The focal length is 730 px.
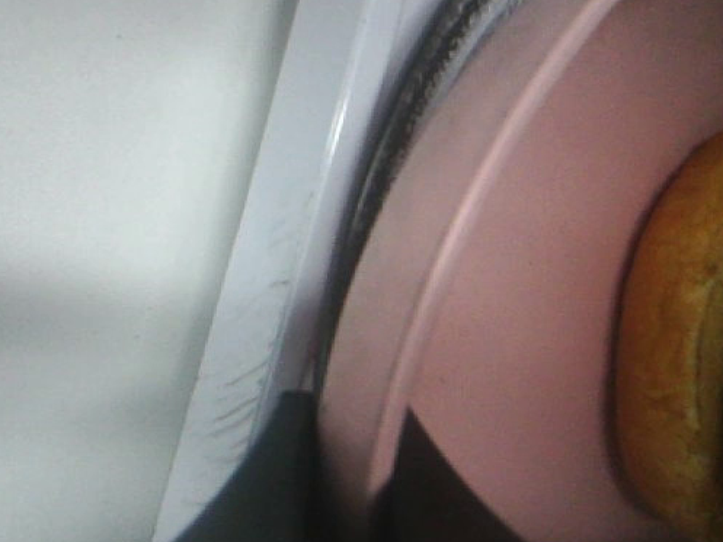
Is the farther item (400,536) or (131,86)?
(131,86)

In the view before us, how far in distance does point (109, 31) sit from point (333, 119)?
5.8 cm

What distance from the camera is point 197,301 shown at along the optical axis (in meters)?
0.176

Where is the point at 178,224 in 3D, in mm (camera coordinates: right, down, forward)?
(-43, -11, 170)

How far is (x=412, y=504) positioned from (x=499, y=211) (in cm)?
6.3

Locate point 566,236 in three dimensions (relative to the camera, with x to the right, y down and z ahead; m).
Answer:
(0.040, -0.007, 0.145)

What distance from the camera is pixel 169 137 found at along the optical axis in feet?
0.542

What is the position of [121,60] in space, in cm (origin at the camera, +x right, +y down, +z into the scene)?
(-5.2, -4.6, 15.6)

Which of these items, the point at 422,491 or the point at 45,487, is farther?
the point at 45,487

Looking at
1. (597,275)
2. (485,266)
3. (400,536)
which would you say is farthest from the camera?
(597,275)

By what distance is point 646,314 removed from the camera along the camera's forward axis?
0.506 feet

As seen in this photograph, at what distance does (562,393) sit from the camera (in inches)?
6.09

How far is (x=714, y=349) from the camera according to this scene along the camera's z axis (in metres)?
0.146

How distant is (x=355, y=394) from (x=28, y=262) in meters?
0.093

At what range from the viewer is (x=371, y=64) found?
0.134 m

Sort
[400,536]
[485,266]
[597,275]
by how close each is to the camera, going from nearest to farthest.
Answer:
[400,536] → [485,266] → [597,275]

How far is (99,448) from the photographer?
0.553 ft

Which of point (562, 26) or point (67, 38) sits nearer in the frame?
point (562, 26)

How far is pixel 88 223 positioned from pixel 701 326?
5.07 inches

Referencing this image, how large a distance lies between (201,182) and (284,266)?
0.045 m

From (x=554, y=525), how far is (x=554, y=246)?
0.060 meters

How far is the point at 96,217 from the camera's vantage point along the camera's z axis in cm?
15.9

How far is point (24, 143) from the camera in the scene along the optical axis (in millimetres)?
148
